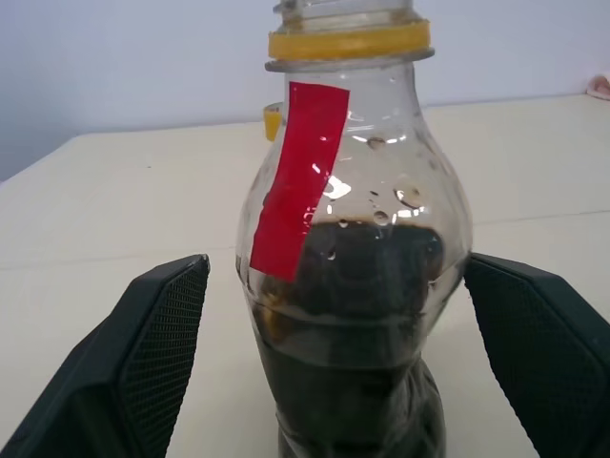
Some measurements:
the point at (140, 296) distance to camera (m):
0.072
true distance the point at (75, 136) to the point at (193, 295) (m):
0.635
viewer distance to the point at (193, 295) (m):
0.091
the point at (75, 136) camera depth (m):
0.598
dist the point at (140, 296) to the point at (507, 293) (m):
0.075
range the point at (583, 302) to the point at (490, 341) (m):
0.023
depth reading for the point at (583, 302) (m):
0.068
